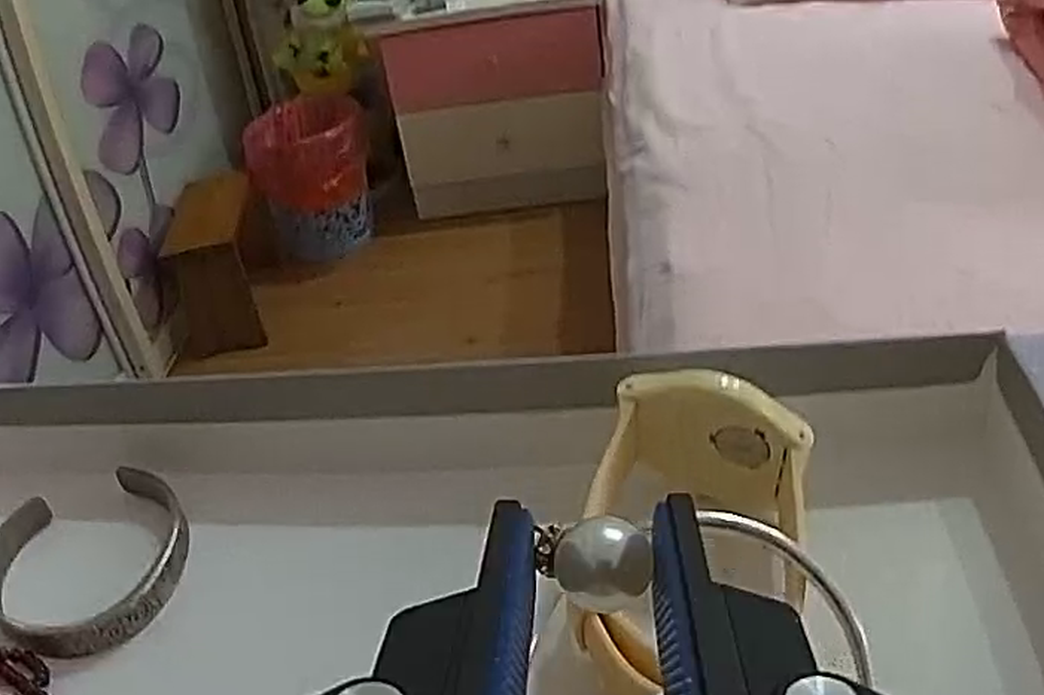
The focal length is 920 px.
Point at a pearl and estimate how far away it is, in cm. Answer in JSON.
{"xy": [599, 555], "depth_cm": 12.2}
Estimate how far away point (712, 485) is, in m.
0.200
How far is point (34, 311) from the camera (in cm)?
125.1
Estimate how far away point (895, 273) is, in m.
0.848
